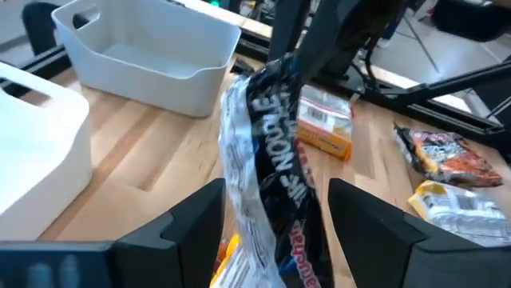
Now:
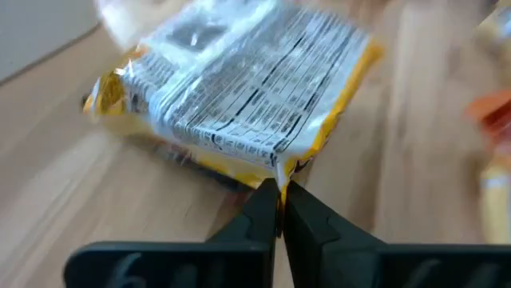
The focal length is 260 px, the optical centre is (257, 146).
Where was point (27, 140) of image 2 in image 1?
out of view
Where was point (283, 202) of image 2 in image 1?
on the gripper
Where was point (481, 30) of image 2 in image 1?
[410, 201]
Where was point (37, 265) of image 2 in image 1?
out of view
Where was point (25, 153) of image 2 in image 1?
out of view
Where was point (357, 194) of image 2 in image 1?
out of view
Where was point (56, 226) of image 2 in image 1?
out of view
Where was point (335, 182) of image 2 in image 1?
out of view
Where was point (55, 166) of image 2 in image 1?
out of view
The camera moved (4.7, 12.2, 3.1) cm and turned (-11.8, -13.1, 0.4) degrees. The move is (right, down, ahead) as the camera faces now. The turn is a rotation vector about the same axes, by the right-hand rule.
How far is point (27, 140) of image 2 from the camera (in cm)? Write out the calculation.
Match in image 1: out of view, so can't triangulate
Depth: about 16.1 cm
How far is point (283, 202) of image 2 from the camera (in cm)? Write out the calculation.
Match in image 1: it moves with the camera, so can't triangulate
Depth: about 9.1 cm
